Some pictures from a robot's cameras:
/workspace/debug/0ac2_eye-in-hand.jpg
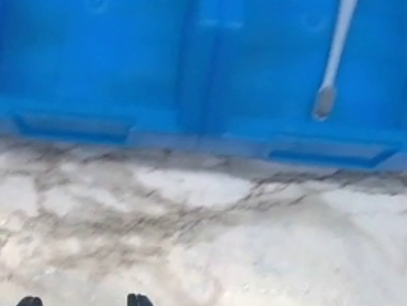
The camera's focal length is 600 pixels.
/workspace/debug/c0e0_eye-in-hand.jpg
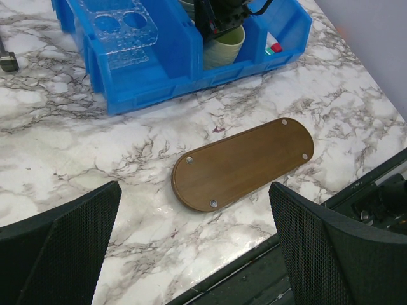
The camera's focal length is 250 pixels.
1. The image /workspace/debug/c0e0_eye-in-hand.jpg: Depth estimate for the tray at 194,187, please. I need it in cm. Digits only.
37.5
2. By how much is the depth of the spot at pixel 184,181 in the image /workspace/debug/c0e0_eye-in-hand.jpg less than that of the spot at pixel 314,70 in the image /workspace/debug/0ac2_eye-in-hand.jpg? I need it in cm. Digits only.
5.8
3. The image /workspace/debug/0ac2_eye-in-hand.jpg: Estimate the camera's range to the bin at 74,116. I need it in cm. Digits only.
34.6
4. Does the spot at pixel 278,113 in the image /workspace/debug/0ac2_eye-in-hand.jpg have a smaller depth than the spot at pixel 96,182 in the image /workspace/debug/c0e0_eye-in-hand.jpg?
No
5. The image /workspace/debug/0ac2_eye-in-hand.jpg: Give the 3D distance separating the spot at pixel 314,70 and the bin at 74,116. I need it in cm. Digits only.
17.5
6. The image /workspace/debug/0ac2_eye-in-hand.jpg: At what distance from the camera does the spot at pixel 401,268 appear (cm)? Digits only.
39.6
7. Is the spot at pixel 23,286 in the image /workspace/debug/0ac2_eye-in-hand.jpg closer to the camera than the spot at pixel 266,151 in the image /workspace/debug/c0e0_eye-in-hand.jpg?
Yes
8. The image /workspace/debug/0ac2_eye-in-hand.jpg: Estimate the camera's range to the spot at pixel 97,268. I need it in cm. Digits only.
37.1
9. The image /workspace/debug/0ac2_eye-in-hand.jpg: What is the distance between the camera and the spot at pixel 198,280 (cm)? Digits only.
37.7
